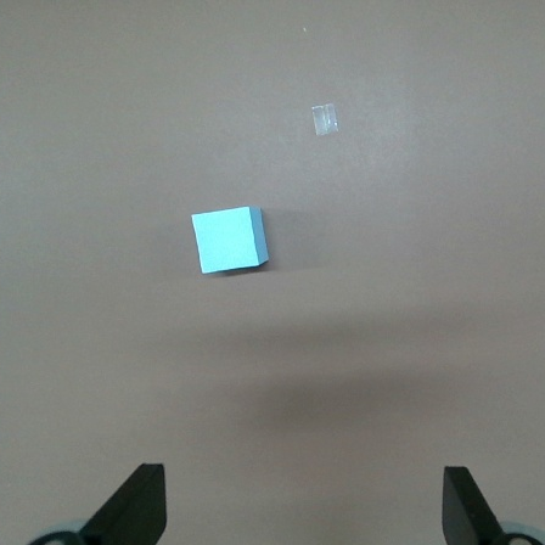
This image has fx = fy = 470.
Determine the lateral and vertical displacement of the end effector required to align it with the blue block in the tool frame. Use cm. Reply in plain English. Roughly 9.8 centimeters left and 9.8 centimeters up.
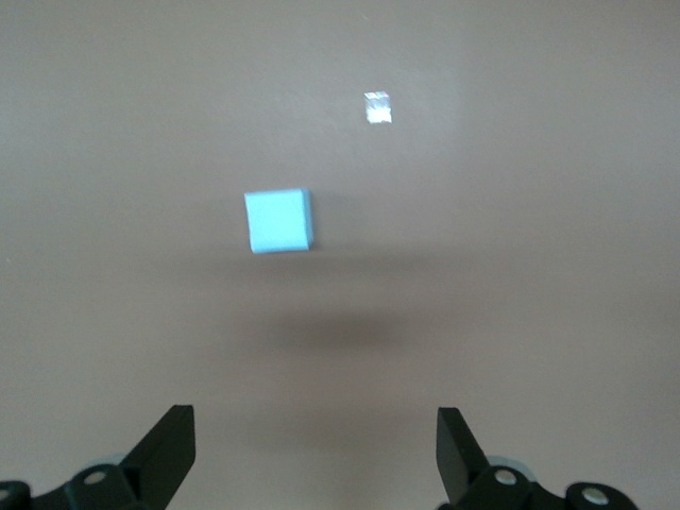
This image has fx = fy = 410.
Determine the lateral and vertical displacement of the end effector required to align it with the blue block in the tool frame. Use cm. Reply in plain English. Roughly 5.6 centimeters left and 8.7 centimeters up.
